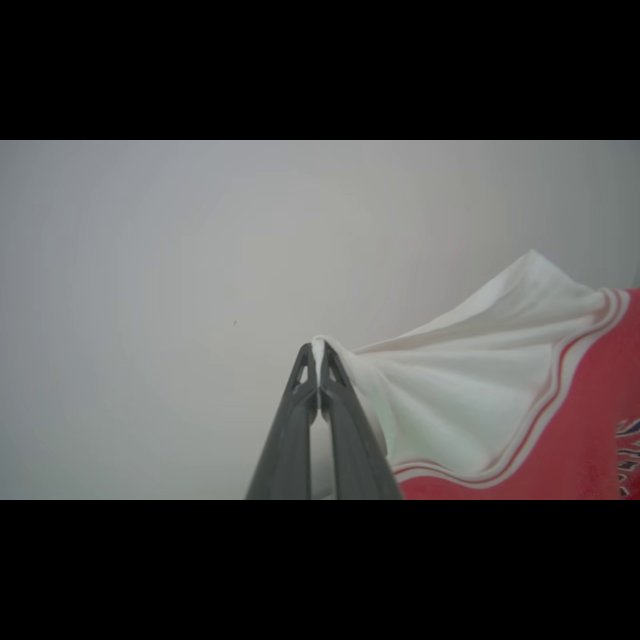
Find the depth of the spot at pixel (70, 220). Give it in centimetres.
~30.8 cm
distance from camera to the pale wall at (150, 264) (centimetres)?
~32.6 cm
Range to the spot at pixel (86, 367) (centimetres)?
~32.3 cm
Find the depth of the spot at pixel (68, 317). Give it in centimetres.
~31.8 cm
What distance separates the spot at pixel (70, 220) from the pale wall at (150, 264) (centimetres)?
~11.7 cm
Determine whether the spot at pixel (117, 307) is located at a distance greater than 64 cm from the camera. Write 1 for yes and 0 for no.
0
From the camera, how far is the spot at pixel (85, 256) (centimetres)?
~30.9 cm
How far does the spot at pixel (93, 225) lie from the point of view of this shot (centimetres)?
~30.8 cm
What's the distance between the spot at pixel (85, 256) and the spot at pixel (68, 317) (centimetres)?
~8.8 cm
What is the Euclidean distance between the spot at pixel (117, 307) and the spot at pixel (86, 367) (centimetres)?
~9.4 cm
